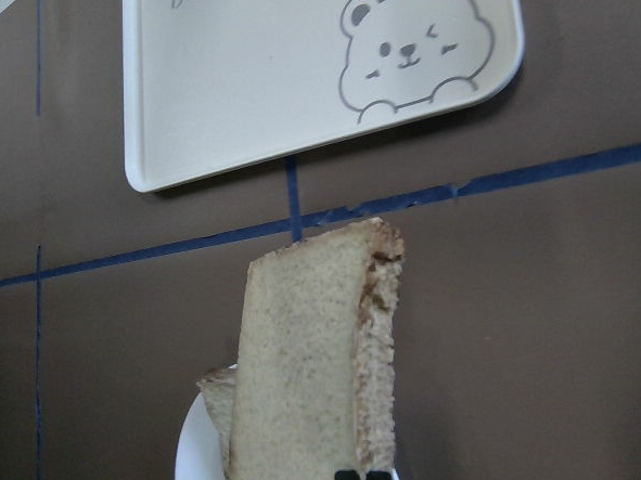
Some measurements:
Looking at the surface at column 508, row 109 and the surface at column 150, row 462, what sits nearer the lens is the surface at column 508, row 109.
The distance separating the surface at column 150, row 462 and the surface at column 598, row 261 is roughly 41 centimeters.
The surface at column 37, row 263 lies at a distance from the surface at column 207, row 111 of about 32 centimeters.
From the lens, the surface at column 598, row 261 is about 26 centimeters away.
